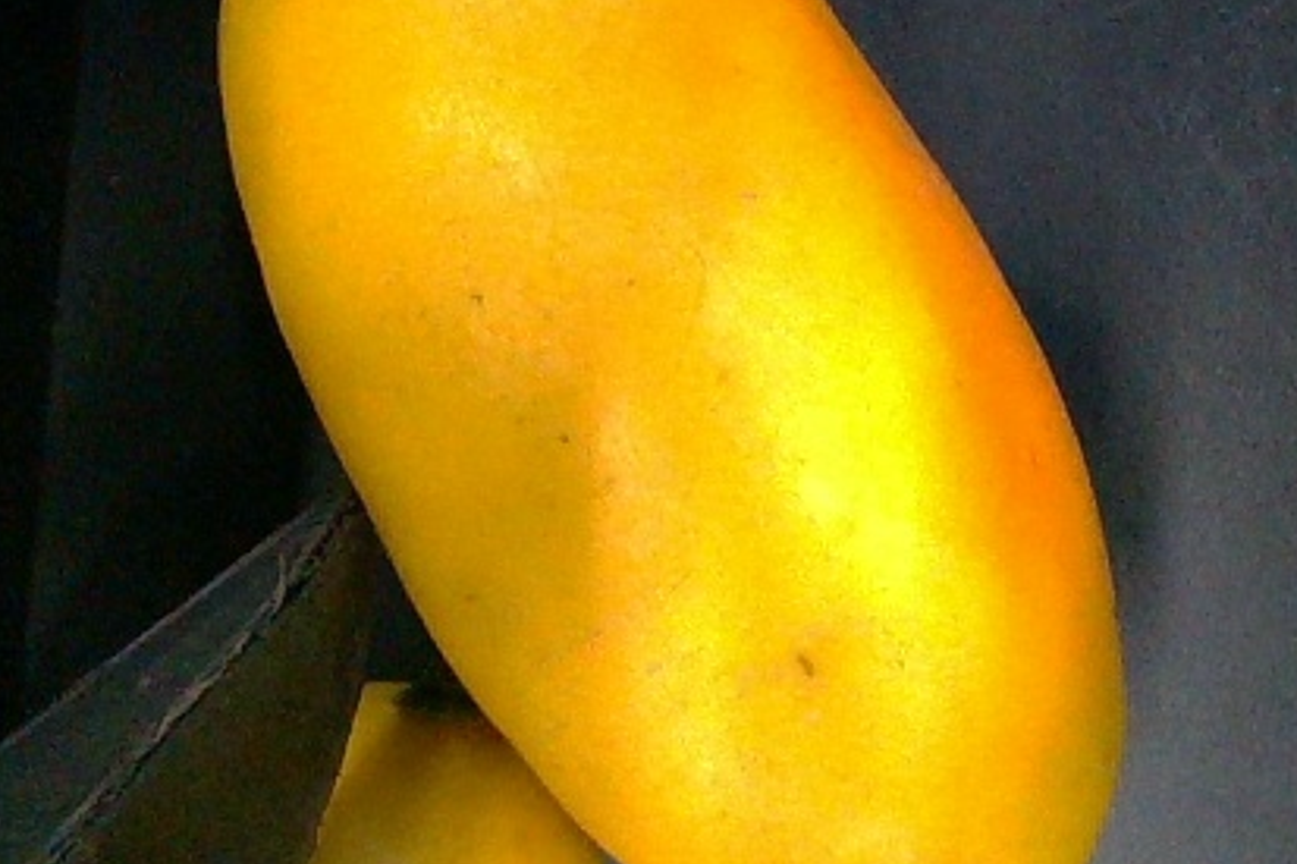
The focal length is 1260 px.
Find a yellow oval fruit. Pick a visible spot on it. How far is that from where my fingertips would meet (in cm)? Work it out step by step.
Where the fingertips would meet: pixel (878, 532), depth: about 10.0 cm
Yellow oval fruit: pixel (670, 359), depth: about 9.1 cm
Ahead = object depth - fingertip depth = 9.1 - 10.0 = -0.9 cm
Right of the fingertips: about -1.6 cm
Down from the fingertips: about -1.5 cm
Straight-line distance = sqrt(ahead^2 + right^2 + down^2) = sqrt((-0.9)^2 + (-1.6)^2 + (-1.5)^2) = 2.4 cm
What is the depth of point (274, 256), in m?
0.10
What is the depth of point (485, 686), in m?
0.10
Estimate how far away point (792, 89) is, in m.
0.10
